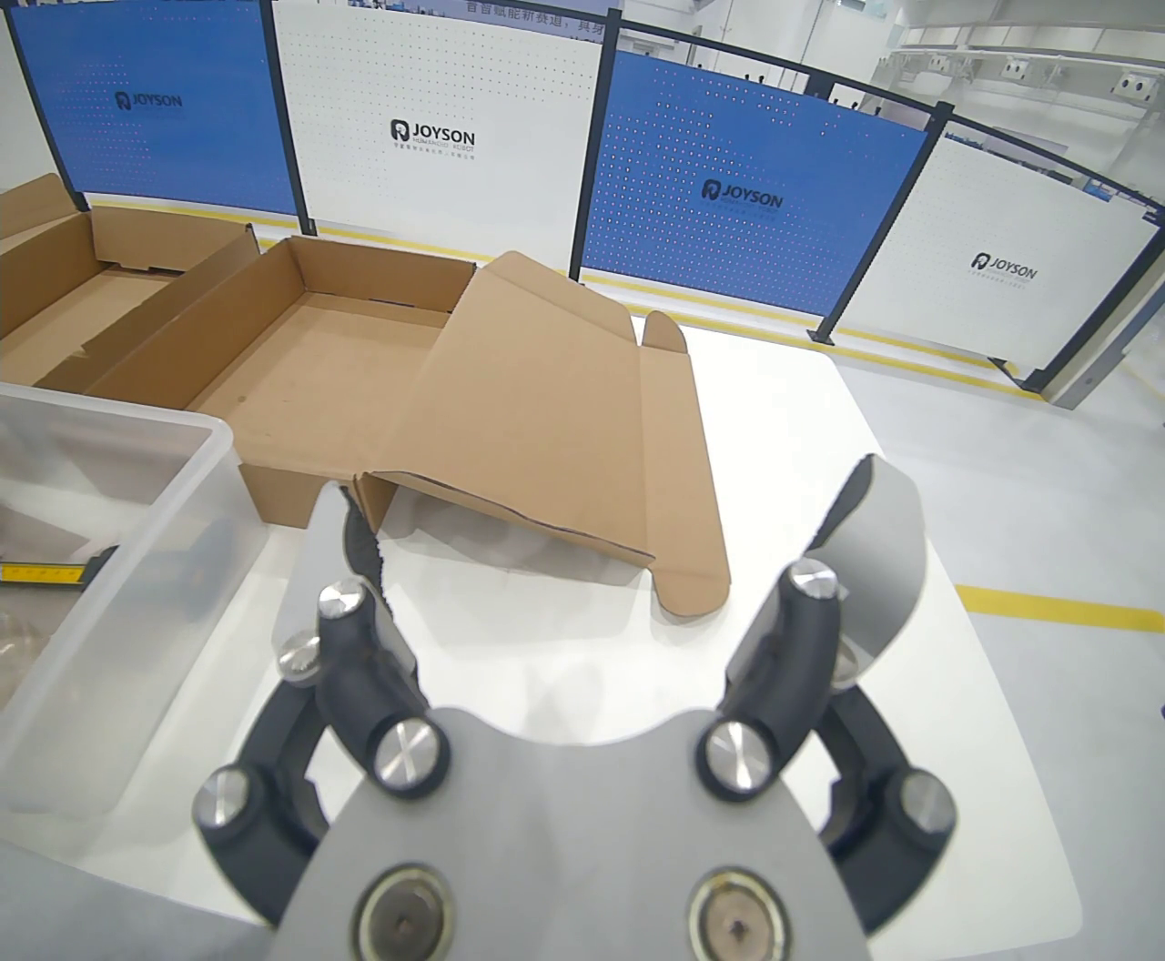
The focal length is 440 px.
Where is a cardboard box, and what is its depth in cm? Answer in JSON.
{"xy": [523, 405], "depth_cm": 35.8}
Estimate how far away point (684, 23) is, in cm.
201.8
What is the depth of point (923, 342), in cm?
251.4
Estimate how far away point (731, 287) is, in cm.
239.8
